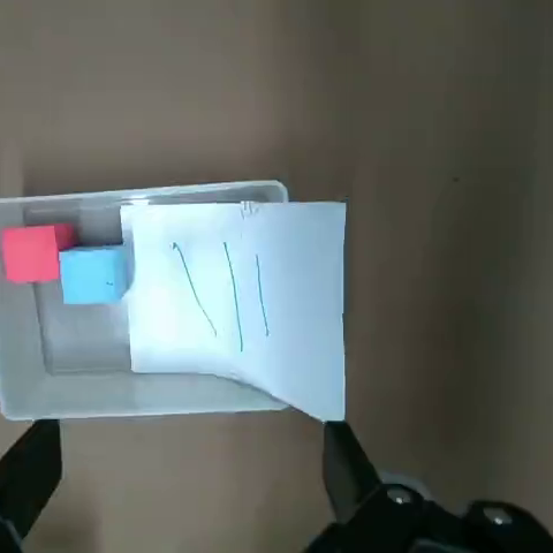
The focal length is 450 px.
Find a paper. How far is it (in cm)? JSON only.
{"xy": [235, 294], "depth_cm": 55.2}
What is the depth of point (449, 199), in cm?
52.8
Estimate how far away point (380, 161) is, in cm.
52.1
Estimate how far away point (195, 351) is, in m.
0.571
